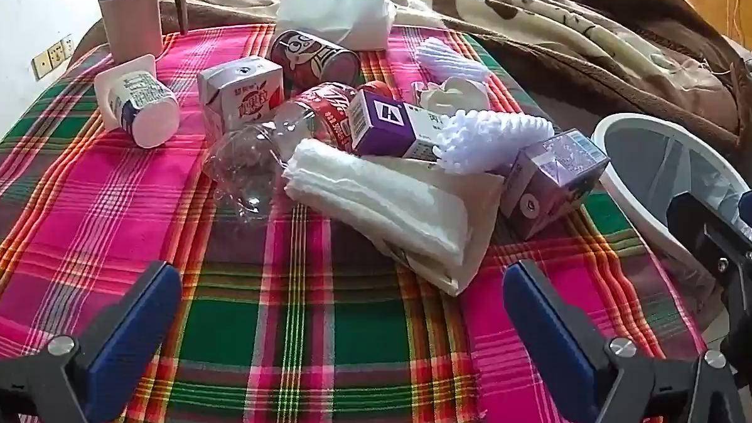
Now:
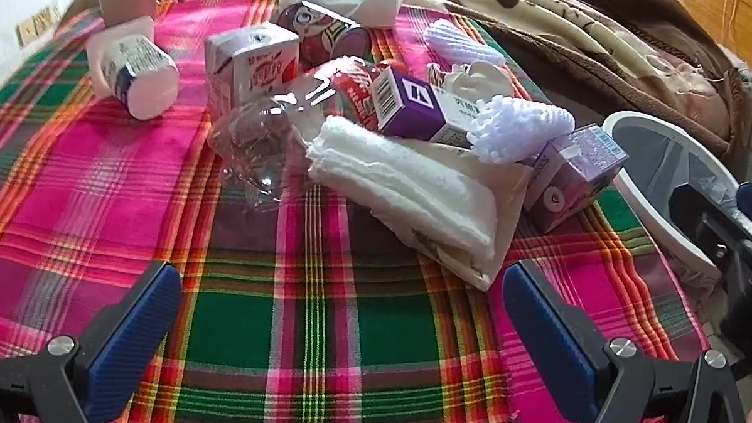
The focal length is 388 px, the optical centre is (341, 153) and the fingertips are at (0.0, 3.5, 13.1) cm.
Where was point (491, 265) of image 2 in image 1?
[462, 271]
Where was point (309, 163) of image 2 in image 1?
[286, 182]
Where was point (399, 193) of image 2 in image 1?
[366, 206]
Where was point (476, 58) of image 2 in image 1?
[459, 74]
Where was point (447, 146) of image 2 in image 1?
[419, 161]
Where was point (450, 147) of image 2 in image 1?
[421, 162]
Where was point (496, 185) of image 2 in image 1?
[467, 195]
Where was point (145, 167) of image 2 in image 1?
[149, 192]
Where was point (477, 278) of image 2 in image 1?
[446, 284]
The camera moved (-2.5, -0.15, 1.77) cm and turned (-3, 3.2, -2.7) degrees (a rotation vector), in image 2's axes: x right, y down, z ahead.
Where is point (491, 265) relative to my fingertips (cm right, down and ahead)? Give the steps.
In image 1: (462, 271)
Lens distortion: too large to triangulate
Depth by eye: about 17.6 cm
Right of the camera: about 7.5 cm
Down from the camera: about 5.6 cm
From the fingertips = (right, down, depth) - fingertips = (7.5, 5.6, 17.6) - (0.0, 3.5, 13.1) = (7.5, 2.1, 4.5) cm
Is that point where the fingertips would close? no
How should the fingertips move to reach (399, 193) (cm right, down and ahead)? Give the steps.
In image 1: (366, 206)
Lens distortion: small
Corrected for the turn = (366, 206) rotated by (3, -3.2, 2.7) degrees = (342, 186)
Disparity in x = 342 - 399 = -57 px
Pixels from centre = 342 - 341 = 1 px
Depth = (focal length * move right - pixels from centre * move ahead) / disparity = (388 * (-2.5) - 1 * 1.77) / (-57) = (-970 - 1.77) / (-57) = -971.77 / (-57) = 17.0 cm
Right of the camera = (x - centre x) * depth / focal length = (399 - 341) * 17.0 / 388 = 2.5 cm
Down from the camera = (y - centre y) * depth / focal length = (193 - 153) * 17.0 / 388 = 1.8 cm
From the fingertips = (right, down, depth) - fingertips = (2.5, 1.8, 17.0) - (0.0, 3.5, 13.1) = (2.5, -1.7, 3.9) cm
Is that point where the fingertips would close? no
